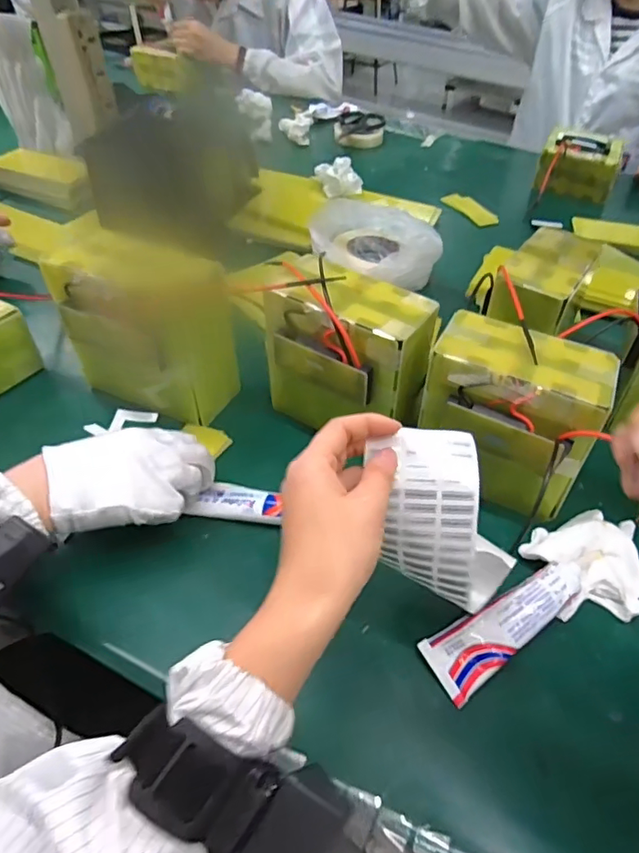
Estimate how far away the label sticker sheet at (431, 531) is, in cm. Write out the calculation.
Edges: (404, 427), (467, 612)
Physical span: about 12.8 cm
Span in the image = sqrt((467 - 404)^2 + (612 - 427)^2) = 195 px
Focal length: about 540 px
Depth = focal length * physical span / span in the image = 540 * 12.8 / 195 = 35.4 cm
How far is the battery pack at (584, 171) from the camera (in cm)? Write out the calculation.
Edges: (539, 157), (620, 172)
Physical span: about 15.2 cm
Span in the image = sqrt((620 - 539)^2 + (172 - 157)^2) = 82 px
Depth = focal length * physical span / span in the image = 540 * 15.2 / 82 = 100.1 cm
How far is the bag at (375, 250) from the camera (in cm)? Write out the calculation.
Edges: (312, 218), (438, 261)
Physical span: about 18.7 cm
Span in the image = sqrt((438 - 312)^2 + (261 - 218)^2) = 133 px
Depth = focal length * physical span / span in the image = 540 * 18.7 / 133 = 75.9 cm
